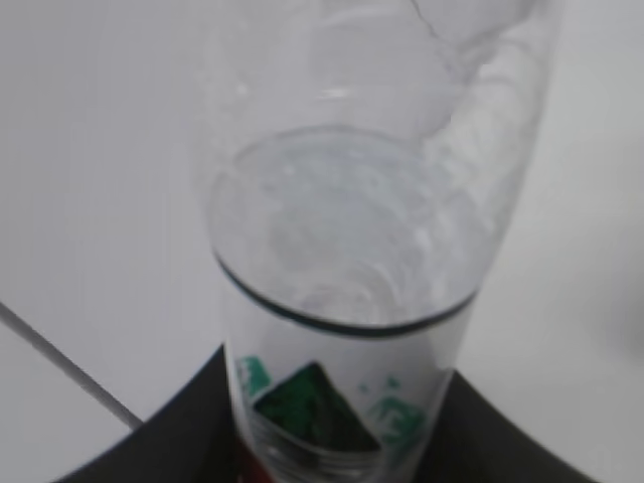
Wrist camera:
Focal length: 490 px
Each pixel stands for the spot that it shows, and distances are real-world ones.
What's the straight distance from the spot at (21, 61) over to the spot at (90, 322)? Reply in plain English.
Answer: The estimated distance from the spot at (90, 322) to the spot at (21, 61) is 16.1 centimeters.
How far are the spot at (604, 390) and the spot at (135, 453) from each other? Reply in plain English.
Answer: The segment joining the spot at (604, 390) and the spot at (135, 453) has a length of 18.1 centimeters.
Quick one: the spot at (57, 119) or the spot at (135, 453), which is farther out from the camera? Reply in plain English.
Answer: Between the spot at (135, 453) and the spot at (57, 119), the one lying at greater depth is the spot at (57, 119).
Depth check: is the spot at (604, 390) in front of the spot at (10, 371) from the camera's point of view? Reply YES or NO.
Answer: YES
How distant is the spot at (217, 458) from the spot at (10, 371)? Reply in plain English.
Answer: The actual distance between the spot at (10, 371) and the spot at (217, 458) is close to 28.6 centimeters.
